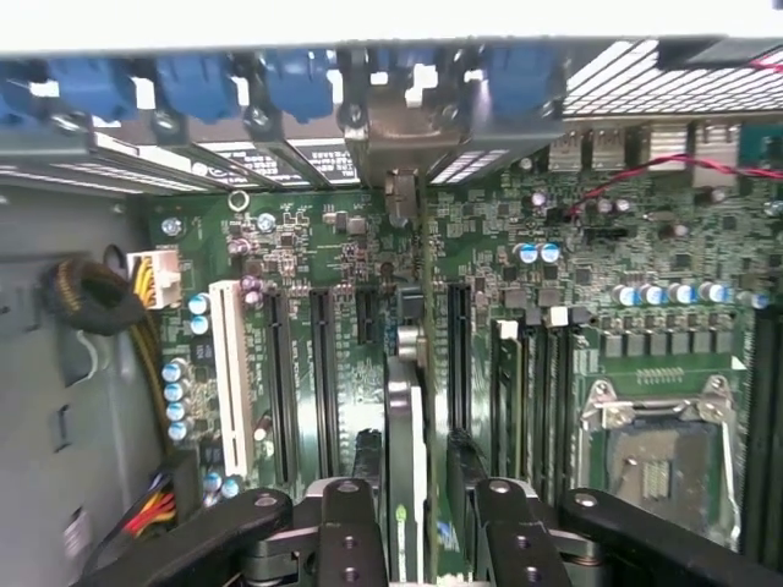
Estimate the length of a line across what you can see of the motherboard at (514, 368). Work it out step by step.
Real span: about 27.0 cm
Endpoints: (166, 399), (753, 348)
Span in pixels = sqrt((753 - 166)^2 + (399 - 348)^2) = 589 px
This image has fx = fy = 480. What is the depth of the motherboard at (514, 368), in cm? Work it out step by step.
Distance from the camera = focal length * real span / span in pixels = 480 * 27.0 / 589 = 22.0 cm
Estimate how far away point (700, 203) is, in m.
0.214
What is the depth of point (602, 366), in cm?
22.3
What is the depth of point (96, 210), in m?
0.184
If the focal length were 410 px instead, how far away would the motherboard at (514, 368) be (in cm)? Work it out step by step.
Distance from the camera = focal length * real span / span in pixels = 410 * 27.0 / 589 = 18.8 cm
